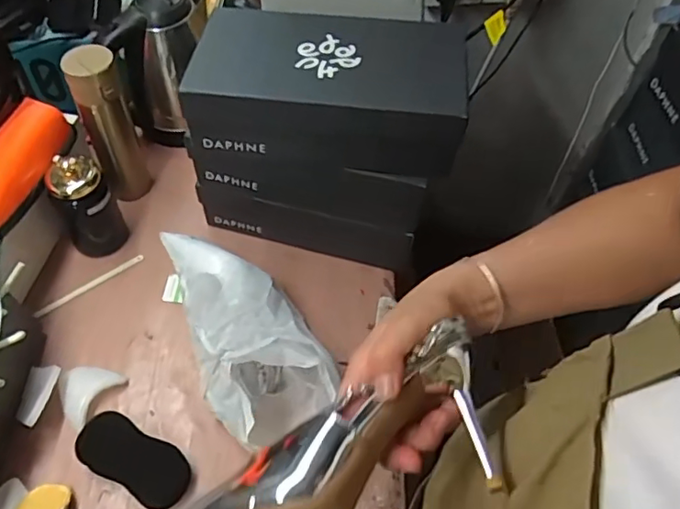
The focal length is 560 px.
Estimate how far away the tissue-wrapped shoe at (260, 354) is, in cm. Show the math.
Edge pixels: (160, 233), (292, 428)
Physical size across the view ≈ 28.3 cm
Size in the image = √((292 - 160)² + (428 - 233)²) = 235 px
Depth = focal length × physical size / size in the image = 560 × 28.3 / 235 = 67.4 cm
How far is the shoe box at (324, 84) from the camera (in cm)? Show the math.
Edge pixels: (180, 84), (468, 108)
Physical size across the view ≈ 32.8 cm
Size in the image = √((468 - 180)² + (108 - 84)²) = 289 px
Depth = focal length × physical size / size in the image = 560 × 32.8 / 289 = 63.6 cm
